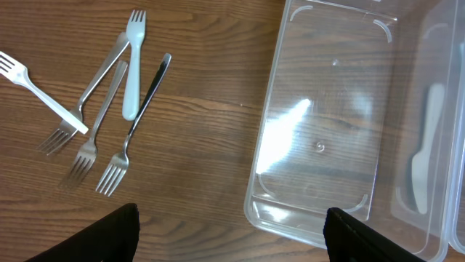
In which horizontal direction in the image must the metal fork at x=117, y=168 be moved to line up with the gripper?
right

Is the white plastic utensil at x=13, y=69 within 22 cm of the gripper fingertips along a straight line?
nope

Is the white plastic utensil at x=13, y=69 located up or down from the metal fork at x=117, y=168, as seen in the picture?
up

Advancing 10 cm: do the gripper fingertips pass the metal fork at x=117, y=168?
nope

